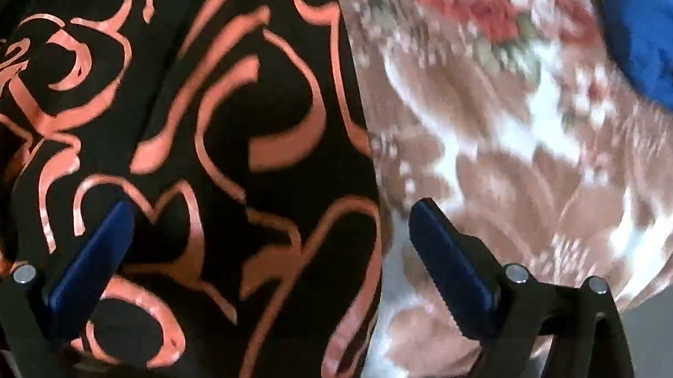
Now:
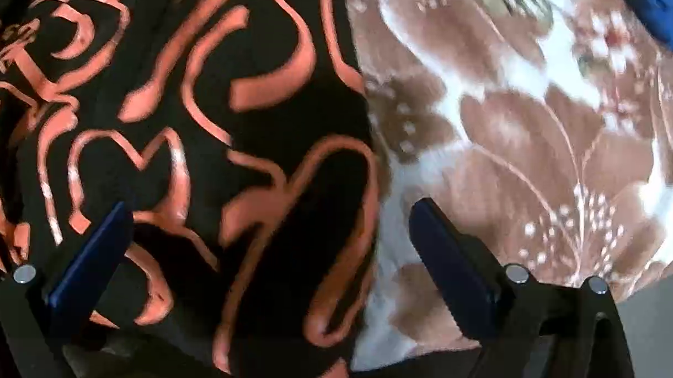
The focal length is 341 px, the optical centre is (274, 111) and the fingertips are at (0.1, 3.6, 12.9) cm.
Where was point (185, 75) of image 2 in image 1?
[197, 127]
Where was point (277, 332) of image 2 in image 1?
[294, 376]
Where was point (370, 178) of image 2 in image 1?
[377, 238]
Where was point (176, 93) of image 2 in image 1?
[188, 145]
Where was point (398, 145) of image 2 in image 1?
[400, 201]
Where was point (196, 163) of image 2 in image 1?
[210, 219]
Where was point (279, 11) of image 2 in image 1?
[290, 64]
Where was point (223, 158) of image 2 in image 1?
[239, 217]
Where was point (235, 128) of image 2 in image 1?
[250, 186]
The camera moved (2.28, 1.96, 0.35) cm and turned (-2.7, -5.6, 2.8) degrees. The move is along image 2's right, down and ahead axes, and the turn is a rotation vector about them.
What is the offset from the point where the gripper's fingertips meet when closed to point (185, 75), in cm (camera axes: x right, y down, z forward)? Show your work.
Same point in image 1: (197, 127)
Lens distortion: small
Without the rotation = (197, 127) rotated by (2.7, 5.6, -2.8) degrees = (232, 114)
Shift in x = 232 - 185 = 47 px
Pixels from centre = 232 - 274 = -42 px
Depth = (focal length * move right - pixels from centre * move ahead) / shift = (341 * 2.28 - (-42) * 0.35) / 47 = (777.48 - (-14.7)) / 47 = 792.18 / 47 = 16.9 cm
Right of the camera = (x - centre x) * depth / focal length = (185 - 274) * 16.9 / 341 = -4.4 cm
Down from the camera = (y - centre y) * depth / focal length = (75 - 111) * 16.9 / 341 = -1.8 cm
Offset = (right, down, depth) - fingertips = (-4.4, -1.8, 16.9) - (0.1, 3.6, 12.9) = (-4.5, -5.4, 4.0) cm
Would closing now pinch that exact spot? no
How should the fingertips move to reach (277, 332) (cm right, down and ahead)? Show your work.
Same point in image 1: (294, 376)
Lens distortion: too large to triangulate
Depth: about 10.8 cm
Right of the camera: about 0.1 cm
Down from the camera: about 8.2 cm
Offset = (right, down, depth) - fingertips = (0.1, 8.2, 10.8) - (0.1, 3.6, 12.9) = (0.0, 4.6, -2.1) cm
Would closing now pinch that exact spot? no
